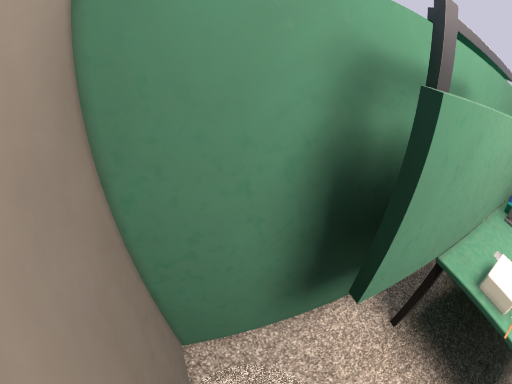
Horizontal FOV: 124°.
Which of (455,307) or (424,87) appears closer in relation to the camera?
(424,87)

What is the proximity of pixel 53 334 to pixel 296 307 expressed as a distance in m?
1.449

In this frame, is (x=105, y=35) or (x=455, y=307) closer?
(x=105, y=35)

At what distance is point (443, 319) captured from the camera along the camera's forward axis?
1.310m

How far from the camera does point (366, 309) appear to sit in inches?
59.73

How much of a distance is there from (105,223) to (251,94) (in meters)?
0.566

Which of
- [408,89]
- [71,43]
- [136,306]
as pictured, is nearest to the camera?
[71,43]

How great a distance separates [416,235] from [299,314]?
113.1 cm

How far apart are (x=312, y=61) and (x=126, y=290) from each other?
3.018 ft

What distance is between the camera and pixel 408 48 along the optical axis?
2.239ft

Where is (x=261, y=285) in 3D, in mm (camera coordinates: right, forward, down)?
(28, 1138, 474)

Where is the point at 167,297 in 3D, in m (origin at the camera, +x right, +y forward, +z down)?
(-0.409, 0.968, 0.487)

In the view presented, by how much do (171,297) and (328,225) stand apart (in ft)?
2.635

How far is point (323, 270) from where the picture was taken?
126.8 centimetres

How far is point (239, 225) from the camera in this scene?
870 mm

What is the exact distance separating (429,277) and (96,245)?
157.9cm

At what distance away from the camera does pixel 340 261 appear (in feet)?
4.208

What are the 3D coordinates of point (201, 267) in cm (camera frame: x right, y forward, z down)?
(-22.5, 92.7, 31.2)

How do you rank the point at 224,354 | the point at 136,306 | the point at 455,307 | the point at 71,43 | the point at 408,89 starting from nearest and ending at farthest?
1. the point at 71,43
2. the point at 136,306
3. the point at 408,89
4. the point at 224,354
5. the point at 455,307

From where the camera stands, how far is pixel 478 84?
3.090 feet

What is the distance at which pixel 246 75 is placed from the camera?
59.2cm

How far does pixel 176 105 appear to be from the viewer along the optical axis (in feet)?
1.886

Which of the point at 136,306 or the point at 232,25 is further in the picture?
the point at 136,306
